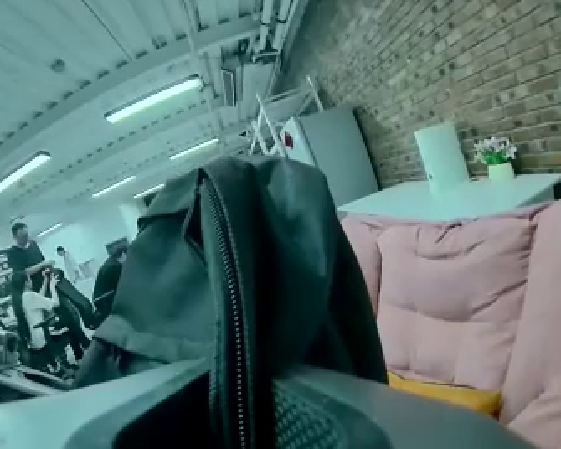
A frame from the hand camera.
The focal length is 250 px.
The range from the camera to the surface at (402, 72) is 4.8 ft.
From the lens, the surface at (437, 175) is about 4.0 ft away.
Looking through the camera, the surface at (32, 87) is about 5.1 ft away.
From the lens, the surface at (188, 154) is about 12.8 ft away.
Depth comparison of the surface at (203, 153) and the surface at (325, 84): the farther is the surface at (203, 153).
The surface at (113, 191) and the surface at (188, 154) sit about 4.6 ft from each other.
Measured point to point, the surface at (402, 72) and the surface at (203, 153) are 10.7 ft apart.
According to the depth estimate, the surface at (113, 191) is 11.7 ft from the camera.
